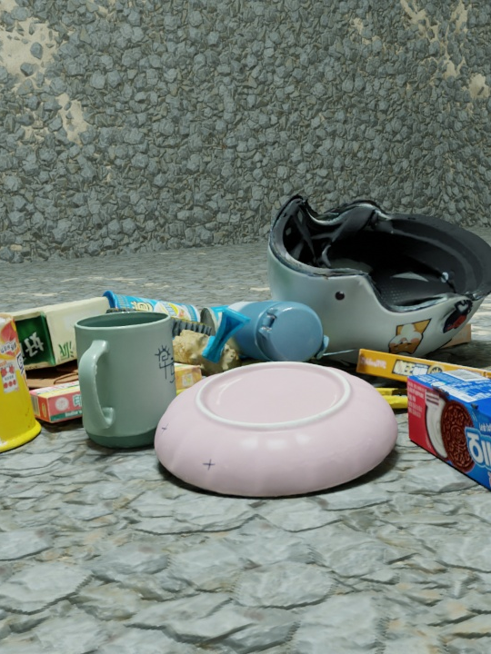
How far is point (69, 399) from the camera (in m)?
0.81
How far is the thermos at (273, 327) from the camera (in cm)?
86.7
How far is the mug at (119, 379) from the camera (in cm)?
70.7
